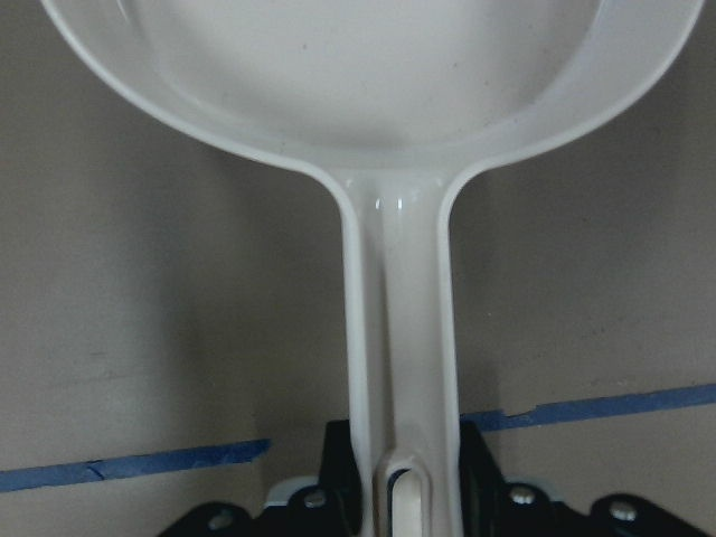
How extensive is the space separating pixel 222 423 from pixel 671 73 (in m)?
0.262

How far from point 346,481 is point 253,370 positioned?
0.122m

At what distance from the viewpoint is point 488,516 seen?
0.118 meters

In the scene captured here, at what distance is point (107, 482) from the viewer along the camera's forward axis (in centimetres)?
24.0

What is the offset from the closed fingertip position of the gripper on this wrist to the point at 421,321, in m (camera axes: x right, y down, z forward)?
(0.005, -0.043, -0.010)

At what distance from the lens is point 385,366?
5.96 inches

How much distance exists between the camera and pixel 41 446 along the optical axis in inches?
9.32

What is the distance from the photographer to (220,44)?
0.663ft

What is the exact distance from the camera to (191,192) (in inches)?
9.01

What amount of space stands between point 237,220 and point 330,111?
0.212ft

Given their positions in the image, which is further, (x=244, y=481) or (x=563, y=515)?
(x=244, y=481)

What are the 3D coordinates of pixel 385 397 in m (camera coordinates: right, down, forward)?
(0.007, 0.037, 0.149)

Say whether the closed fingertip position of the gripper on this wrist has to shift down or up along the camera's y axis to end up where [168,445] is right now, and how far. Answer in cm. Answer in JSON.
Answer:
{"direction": "down", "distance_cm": 2.4}

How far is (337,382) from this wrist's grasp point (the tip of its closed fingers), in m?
0.085

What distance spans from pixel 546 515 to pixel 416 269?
7.2 cm

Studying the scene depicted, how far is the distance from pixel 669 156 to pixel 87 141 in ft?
0.858

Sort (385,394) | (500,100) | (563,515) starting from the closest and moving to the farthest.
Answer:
(563,515) < (385,394) < (500,100)

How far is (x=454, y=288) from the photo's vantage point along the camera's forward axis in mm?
240

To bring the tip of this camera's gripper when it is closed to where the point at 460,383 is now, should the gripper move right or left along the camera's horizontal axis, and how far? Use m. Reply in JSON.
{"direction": "right", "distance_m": 0.034}

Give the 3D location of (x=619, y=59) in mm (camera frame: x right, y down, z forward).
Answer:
(87, -71, 175)

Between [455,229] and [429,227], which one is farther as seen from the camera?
[455,229]

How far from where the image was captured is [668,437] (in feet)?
0.834

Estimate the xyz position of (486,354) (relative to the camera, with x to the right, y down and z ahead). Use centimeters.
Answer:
(5.9, 3.9, 24.4)

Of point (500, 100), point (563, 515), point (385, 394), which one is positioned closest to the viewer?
point (563, 515)

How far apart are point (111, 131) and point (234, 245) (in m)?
0.072

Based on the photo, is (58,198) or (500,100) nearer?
(500,100)

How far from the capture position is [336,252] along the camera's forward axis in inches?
9.26
